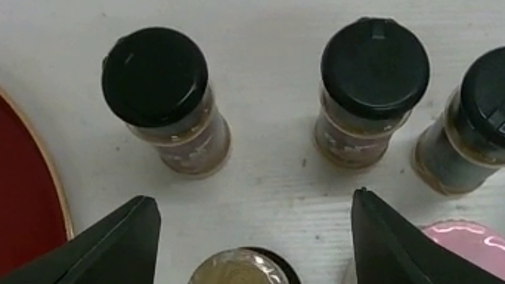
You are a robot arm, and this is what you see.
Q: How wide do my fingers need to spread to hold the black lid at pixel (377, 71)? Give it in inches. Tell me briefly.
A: Just about 1.6 inches.
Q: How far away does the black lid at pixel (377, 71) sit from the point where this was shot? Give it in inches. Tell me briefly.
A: That's 8.6 inches.
